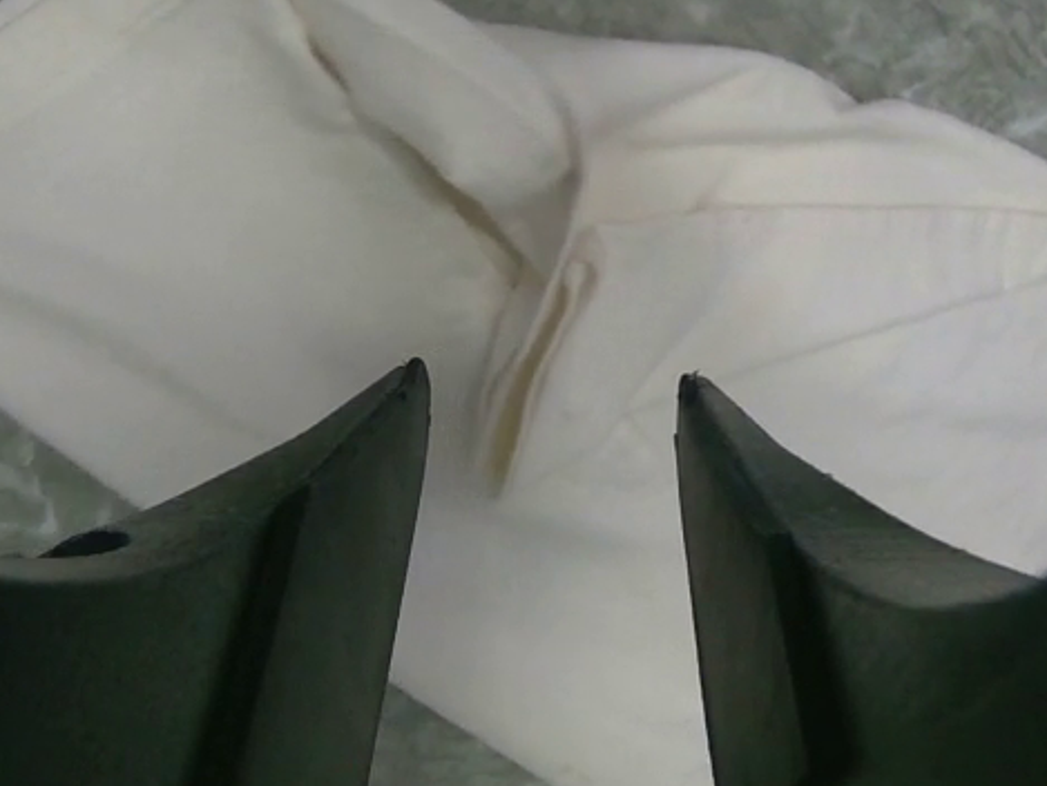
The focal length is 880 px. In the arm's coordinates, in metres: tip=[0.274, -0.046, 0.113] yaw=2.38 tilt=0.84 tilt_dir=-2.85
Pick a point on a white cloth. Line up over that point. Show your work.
White cloth: pixel (219, 175)
Where the gripper would land: (383, 292)
Offset right in the picture ≈ -0.039 m
Offset up in the picture ≈ 0.032 m
Picture right, in the arm's axes = (cos(yaw), sin(yaw)) = (cos(2.38), sin(2.38)) = (-0.724, 0.690)
Picture up, in the arm's axes = (-sin(yaw), cos(yaw)) = (-0.690, -0.724)
Move = offset right * picture right + offset up * picture up = -0.039 * (-0.724, 0.690) + 0.032 * (-0.690, -0.724) = (0.006, -0.050) m
Goal = tip + move = (0.274, -0.046) + (0.006, -0.050) = (0.280, -0.096) m
Distance to move = sqrt(0.006^2 + (-0.050)^2) = 0.050 m
Lined up before the move (within 0.02 m)? 0.050 >= 0.02, so no
